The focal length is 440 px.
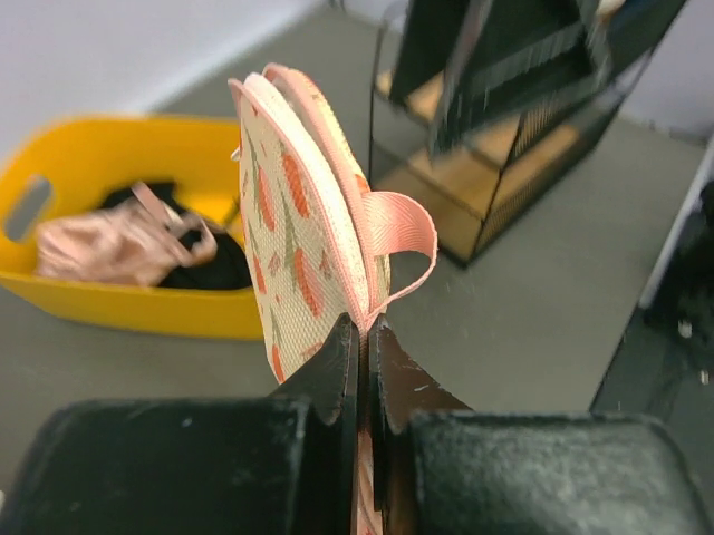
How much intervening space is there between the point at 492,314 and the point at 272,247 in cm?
34.5

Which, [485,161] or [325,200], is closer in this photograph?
[325,200]

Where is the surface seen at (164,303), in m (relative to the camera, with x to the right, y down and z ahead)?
(-0.168, 0.030, 0.368)

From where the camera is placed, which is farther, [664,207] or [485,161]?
[664,207]

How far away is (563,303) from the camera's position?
0.477m

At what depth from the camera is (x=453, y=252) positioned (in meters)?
0.499

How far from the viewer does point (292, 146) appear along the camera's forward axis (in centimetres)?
13.6

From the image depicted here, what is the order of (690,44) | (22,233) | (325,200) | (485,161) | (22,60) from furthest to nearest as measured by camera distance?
(690,44), (22,60), (22,233), (485,161), (325,200)

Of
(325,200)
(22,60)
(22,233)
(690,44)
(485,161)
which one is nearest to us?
(325,200)

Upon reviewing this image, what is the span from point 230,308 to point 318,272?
246mm

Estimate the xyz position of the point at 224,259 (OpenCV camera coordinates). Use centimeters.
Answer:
(-14.9, -1.0, 47.2)

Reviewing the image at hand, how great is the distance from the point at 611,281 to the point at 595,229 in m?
0.077

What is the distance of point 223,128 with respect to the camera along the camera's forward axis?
18.36 inches

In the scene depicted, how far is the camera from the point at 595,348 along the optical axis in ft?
1.469

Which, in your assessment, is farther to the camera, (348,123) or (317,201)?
(348,123)

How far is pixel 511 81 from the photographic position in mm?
189

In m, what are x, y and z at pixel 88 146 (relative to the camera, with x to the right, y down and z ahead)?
(-0.312, -0.138, 0.490)

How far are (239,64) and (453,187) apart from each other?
448 millimetres

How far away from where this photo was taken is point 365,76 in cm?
71.6

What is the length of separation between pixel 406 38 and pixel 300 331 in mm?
201

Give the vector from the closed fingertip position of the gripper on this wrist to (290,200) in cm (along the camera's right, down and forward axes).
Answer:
(-2.6, -4.3, 0.1)

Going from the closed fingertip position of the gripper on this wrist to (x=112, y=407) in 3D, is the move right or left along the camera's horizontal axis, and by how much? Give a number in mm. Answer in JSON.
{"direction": "left", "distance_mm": 21}

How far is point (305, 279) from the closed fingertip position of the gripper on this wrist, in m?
0.028

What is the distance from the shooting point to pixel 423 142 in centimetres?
62.5

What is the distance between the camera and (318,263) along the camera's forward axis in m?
0.143

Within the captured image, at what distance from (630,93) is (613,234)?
311 mm

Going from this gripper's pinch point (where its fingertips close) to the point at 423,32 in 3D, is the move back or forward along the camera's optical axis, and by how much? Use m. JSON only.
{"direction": "forward", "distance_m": 0.118}
